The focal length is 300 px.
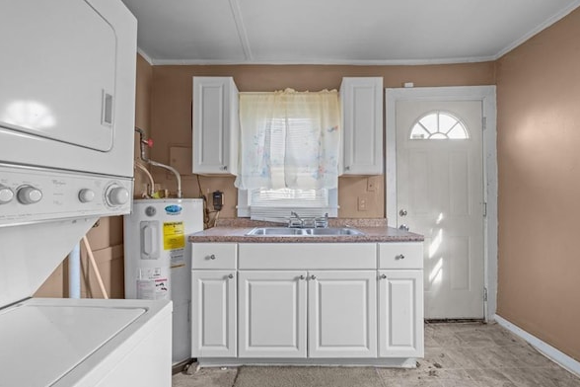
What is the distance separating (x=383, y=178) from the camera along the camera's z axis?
2.67 meters

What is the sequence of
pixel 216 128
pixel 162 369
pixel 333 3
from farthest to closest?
pixel 216 128 → pixel 333 3 → pixel 162 369

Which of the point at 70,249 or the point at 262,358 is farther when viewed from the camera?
the point at 262,358

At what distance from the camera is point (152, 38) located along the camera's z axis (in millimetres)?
2295

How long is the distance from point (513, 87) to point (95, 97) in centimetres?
294

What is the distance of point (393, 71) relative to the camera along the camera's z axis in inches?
106

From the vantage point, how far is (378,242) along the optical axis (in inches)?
76.6

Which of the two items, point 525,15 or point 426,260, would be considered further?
point 426,260

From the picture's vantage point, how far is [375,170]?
2.34m

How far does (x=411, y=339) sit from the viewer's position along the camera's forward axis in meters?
1.93

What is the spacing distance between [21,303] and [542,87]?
313 centimetres

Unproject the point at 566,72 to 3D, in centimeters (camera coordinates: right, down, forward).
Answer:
(183, -80, 196)

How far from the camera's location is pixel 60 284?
1.61m

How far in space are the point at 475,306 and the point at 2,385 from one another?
310 centimetres

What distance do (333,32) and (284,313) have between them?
2.03m

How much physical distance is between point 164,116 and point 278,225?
1421mm

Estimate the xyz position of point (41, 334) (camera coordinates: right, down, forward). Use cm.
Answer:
(-60, 34, 72)

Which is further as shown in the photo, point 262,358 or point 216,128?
point 216,128

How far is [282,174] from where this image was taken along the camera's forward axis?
252 centimetres

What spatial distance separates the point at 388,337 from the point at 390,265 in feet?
1.53

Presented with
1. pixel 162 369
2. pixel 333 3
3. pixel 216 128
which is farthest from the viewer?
pixel 216 128

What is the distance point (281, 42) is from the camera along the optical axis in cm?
236

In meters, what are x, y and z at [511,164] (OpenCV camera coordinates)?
(1.82, -0.24, 2.44)
